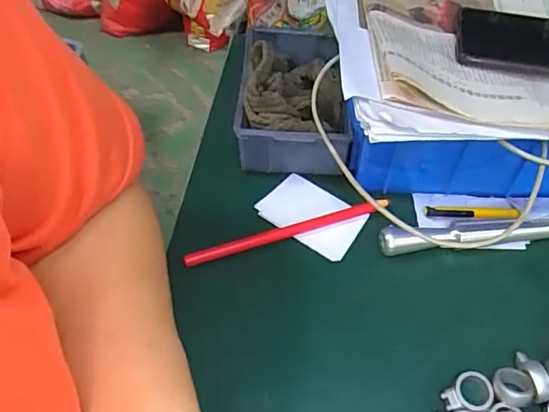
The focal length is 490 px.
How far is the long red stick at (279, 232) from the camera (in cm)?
39.4
